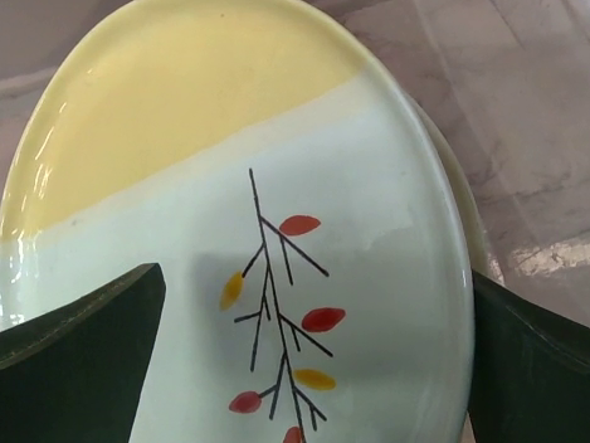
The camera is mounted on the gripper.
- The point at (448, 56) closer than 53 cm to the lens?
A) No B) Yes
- B) Yes
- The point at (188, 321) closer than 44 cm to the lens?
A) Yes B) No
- A) Yes
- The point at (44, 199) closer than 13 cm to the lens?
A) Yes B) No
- B) No
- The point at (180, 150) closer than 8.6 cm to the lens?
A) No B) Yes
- A) No
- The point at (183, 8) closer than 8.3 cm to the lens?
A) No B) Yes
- A) No
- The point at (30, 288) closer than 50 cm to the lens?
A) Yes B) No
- A) Yes
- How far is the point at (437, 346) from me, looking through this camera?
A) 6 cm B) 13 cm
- B) 13 cm
